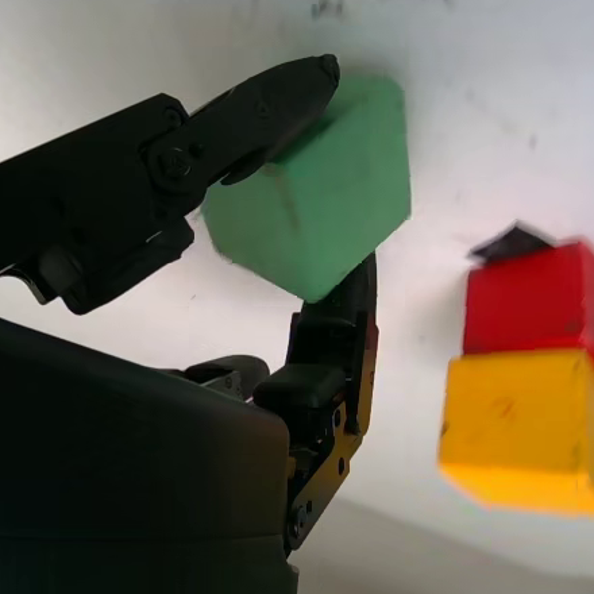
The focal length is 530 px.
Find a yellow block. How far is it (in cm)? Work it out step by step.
Pixel: (531, 439)
Opposite edges: (531, 351), (531, 509)
Size in pixels = 509 − 351 = 158 px
True size ≈ 5.9 cm
Depth = focal length × true size ÷ size in pixels = 530 × 5.9 ÷ 158 = 19.8 cm
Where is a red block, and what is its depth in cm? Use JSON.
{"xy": [558, 297], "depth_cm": 20.2}
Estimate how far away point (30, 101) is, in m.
0.229
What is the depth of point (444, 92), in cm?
17.1
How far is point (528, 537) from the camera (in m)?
0.697
